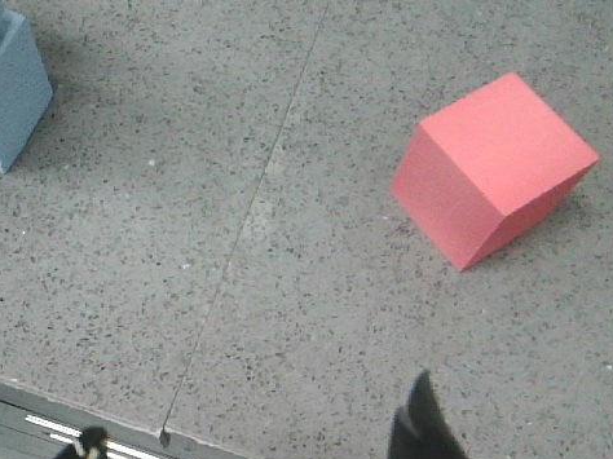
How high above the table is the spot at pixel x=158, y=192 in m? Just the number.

0.000

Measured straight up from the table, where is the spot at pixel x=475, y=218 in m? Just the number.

0.043

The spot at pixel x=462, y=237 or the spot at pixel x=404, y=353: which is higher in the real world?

spot at pixel x=462, y=237

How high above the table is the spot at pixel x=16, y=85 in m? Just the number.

0.036

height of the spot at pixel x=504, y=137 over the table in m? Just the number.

0.060

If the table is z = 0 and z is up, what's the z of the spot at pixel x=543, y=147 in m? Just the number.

0.060

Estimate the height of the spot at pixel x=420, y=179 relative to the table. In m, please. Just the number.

0.031

